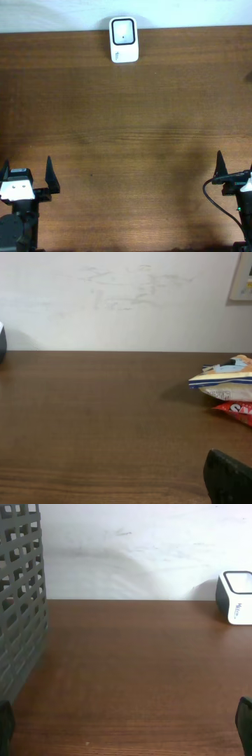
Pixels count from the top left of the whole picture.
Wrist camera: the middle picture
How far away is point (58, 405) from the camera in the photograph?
39.7cm

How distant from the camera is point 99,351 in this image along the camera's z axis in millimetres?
625

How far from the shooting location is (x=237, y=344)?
659 mm

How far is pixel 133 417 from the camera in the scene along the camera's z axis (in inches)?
15.31

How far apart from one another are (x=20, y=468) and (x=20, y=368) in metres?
0.29

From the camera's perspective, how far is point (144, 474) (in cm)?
29.3

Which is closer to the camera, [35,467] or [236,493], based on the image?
[236,493]

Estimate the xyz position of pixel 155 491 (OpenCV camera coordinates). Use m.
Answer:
(0.033, 0.133, 0.274)

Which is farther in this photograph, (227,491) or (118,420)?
(118,420)

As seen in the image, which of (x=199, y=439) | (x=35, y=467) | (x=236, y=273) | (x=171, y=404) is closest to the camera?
(x=35, y=467)

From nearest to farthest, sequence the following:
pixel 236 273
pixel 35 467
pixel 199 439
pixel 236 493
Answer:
pixel 236 493
pixel 35 467
pixel 199 439
pixel 236 273

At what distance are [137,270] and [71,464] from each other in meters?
0.45

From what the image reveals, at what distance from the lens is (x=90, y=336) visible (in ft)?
1.97

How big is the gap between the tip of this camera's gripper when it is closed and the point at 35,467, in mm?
229

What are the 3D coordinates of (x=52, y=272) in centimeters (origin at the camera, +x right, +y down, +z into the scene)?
(-17.4, -25.1, 51.4)

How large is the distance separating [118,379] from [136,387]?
47mm

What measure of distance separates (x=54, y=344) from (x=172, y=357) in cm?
31.9

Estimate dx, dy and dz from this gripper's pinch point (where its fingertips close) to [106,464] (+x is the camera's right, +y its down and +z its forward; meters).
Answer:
(-0.012, 0.080, 0.205)

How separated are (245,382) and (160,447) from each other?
143mm

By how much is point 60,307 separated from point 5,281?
145 millimetres

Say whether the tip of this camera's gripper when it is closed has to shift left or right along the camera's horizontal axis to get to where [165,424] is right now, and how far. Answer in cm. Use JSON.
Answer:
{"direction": "right", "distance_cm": 7.6}

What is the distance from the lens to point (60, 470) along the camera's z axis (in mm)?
282

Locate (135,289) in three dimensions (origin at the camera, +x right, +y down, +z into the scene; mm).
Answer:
(21, -214, 556)

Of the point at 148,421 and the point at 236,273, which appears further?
the point at 236,273

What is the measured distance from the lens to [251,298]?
1.952ft

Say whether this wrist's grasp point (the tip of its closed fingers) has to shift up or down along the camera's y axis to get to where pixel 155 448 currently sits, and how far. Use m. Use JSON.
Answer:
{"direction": "down", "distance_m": 0.066}

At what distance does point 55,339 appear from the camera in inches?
23.42
